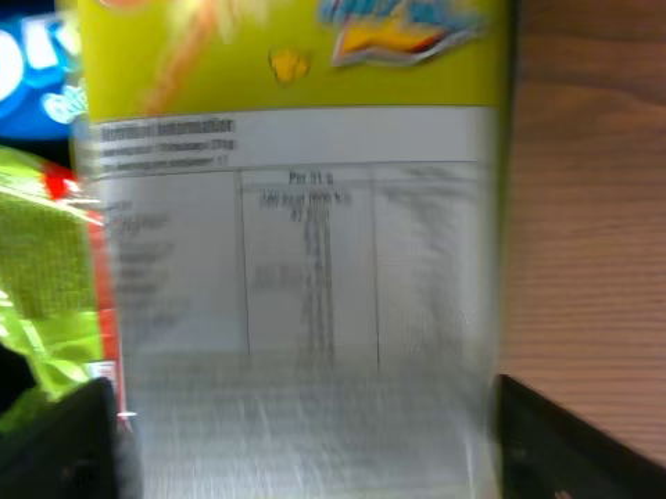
Query: Does the direction the gripper faces take it within 5 cm of the green packet @ (2, 215)?
Result: No
Query: How far must the jaws travel forward to reach the level of the green packet @ (2, 215) in cm? Tell me briefly.
Result: Around 6.3 cm to go.
